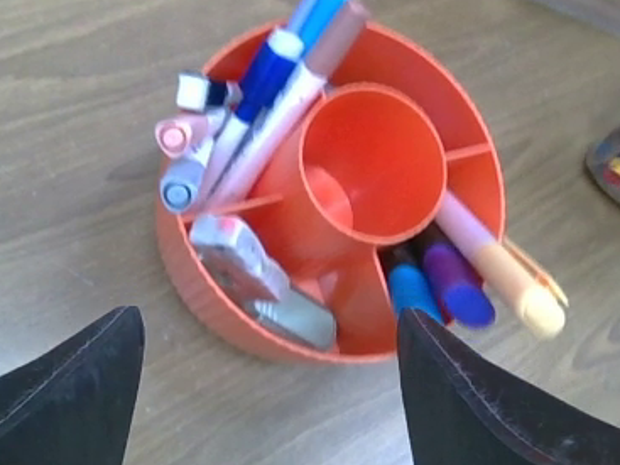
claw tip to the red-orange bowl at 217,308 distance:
11.8cm.
